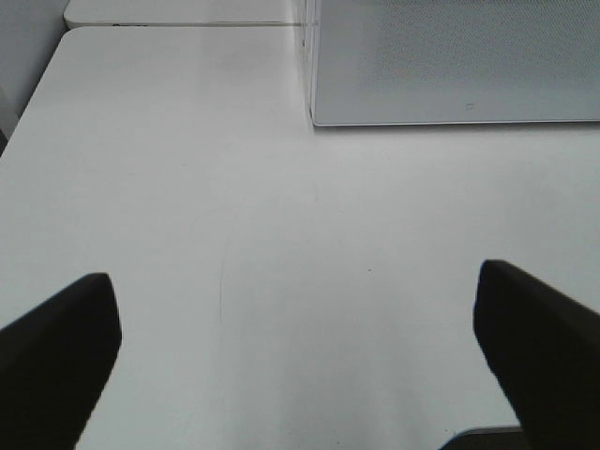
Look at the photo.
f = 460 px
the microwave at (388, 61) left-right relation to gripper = right
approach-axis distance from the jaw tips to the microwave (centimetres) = 39
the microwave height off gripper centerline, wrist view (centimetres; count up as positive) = +4
